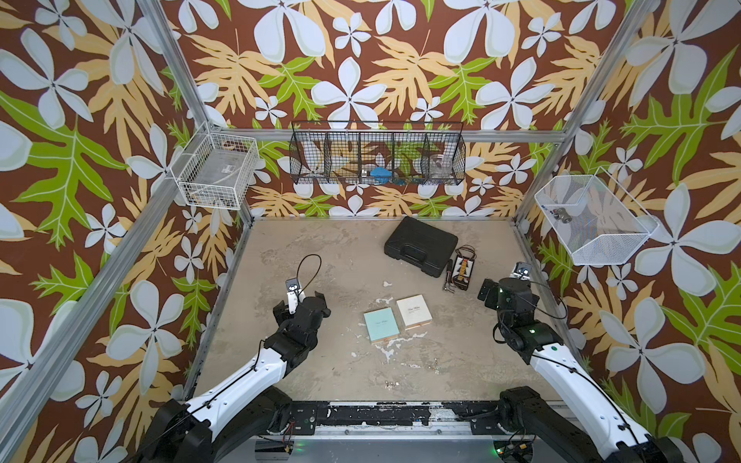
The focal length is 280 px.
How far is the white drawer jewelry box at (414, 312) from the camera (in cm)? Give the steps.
True size ≈ 10.3 cm
Edges: (400, 316), (429, 307)
Size in the image = √((429 − 400)² + (316 − 307)²) = 30 px
Depth = focal length × true size / size in the image = 280 × 10.3 / 30 = 96.1 cm
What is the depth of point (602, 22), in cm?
73.2
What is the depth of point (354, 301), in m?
0.980
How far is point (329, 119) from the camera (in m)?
0.922
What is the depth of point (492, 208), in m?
1.242
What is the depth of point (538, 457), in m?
0.717
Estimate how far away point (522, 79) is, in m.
0.837
